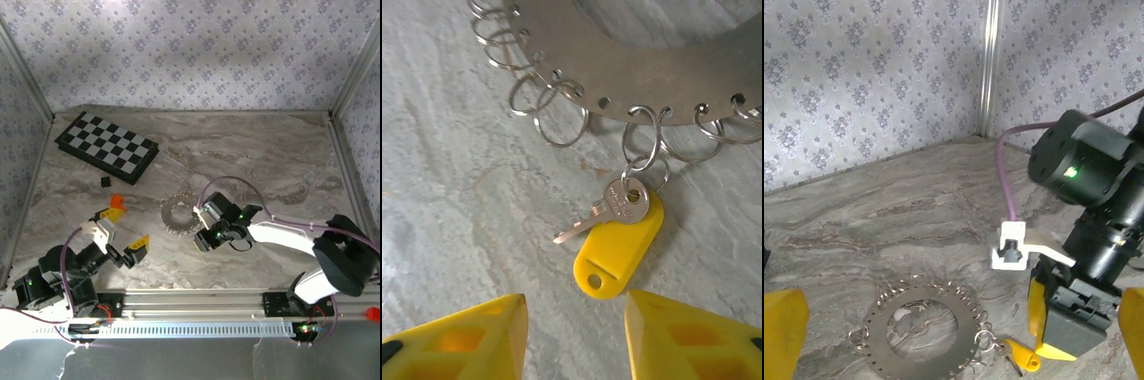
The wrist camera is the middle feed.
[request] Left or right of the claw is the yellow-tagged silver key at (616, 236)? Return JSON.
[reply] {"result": "right"}
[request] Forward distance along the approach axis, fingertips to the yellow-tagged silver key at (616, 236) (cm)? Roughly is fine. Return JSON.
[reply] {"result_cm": 3}
